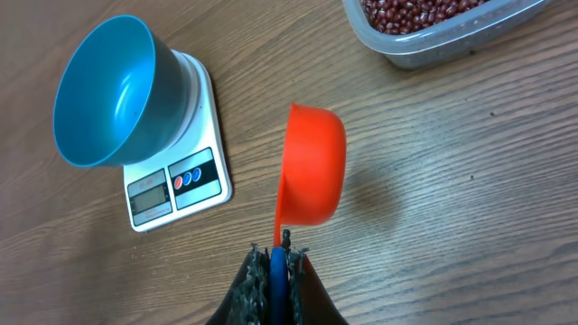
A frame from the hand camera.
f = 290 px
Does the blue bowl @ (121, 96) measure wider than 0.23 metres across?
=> No.
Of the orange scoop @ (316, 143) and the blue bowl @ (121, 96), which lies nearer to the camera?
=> The orange scoop.
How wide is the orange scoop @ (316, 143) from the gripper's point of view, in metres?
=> Approximately 0.028 metres.
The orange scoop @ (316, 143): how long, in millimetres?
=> Approximately 55 millimetres.
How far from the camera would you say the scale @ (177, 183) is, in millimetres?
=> Approximately 342 millimetres.
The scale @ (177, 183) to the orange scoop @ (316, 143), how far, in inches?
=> Approximately 10.1 inches.
